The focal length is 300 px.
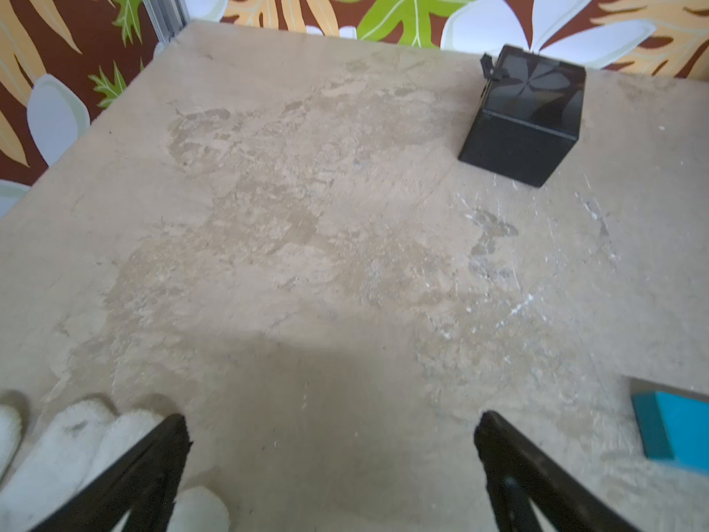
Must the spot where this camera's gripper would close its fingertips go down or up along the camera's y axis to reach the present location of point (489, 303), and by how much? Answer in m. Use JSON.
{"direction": "up", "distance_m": 0.027}

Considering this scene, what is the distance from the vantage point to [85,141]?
242 millimetres

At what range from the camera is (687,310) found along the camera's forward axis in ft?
0.668

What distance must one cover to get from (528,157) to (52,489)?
33.2 centimetres

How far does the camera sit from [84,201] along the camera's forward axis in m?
0.211

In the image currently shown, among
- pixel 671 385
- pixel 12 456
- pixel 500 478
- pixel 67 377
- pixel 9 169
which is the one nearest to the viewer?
pixel 500 478

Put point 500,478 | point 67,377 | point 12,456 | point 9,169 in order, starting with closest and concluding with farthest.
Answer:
point 500,478, point 12,456, point 67,377, point 9,169

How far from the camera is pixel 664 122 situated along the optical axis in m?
0.309

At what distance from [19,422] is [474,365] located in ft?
0.772

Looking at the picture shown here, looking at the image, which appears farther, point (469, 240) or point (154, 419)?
point (469, 240)

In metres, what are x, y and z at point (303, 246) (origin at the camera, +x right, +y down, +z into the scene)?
(-0.036, -0.013, 0.206)

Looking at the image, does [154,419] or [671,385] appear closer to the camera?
[154,419]

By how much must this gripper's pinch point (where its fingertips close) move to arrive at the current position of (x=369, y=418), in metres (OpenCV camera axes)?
(0.013, 0.025, 0.061)

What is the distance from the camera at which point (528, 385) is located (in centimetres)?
17.2

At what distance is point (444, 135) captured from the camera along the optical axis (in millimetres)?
277

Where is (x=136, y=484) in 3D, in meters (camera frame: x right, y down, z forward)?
(-0.053, 0.049, 0.069)

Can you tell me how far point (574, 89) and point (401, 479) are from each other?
0.282 meters

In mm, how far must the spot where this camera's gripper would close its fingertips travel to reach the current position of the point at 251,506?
78

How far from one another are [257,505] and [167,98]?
0.324m

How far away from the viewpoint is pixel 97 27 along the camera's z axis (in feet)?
0.982

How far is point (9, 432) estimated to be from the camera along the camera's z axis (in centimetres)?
13.2

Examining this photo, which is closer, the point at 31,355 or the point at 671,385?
the point at 31,355

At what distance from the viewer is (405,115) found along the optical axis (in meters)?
0.289

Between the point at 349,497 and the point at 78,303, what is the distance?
0.615ft

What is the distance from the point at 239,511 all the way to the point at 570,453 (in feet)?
0.531

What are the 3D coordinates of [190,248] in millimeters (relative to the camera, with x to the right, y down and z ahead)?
(-113, -12, 198)

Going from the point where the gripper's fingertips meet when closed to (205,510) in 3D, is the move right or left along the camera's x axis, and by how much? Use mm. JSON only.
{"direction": "left", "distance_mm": 59}
